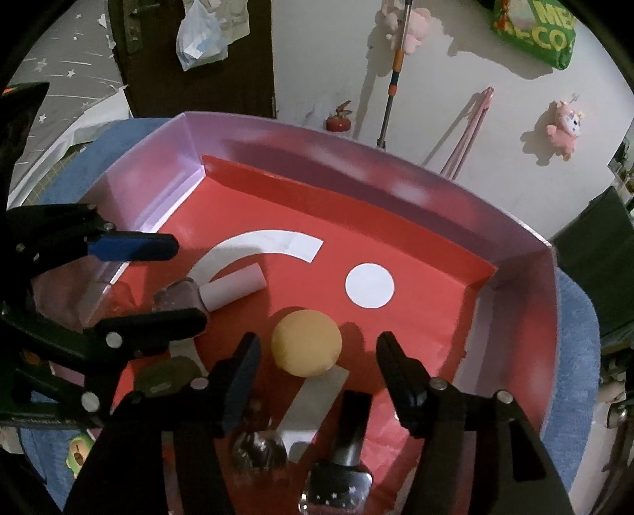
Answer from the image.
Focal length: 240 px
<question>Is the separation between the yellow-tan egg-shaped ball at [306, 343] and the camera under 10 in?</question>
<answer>yes</answer>
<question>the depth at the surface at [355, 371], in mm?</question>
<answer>Around 134 mm.</answer>
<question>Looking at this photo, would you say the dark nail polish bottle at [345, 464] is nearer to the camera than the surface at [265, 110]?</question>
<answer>yes</answer>
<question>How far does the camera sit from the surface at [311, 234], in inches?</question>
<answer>The surface at [311, 234] sits about 6.9 in away.</answer>
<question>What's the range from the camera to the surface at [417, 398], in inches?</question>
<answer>Roughly 2.7 in from the viewpoint.</answer>
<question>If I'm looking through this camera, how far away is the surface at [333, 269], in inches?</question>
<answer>6.5 in from the camera.</answer>
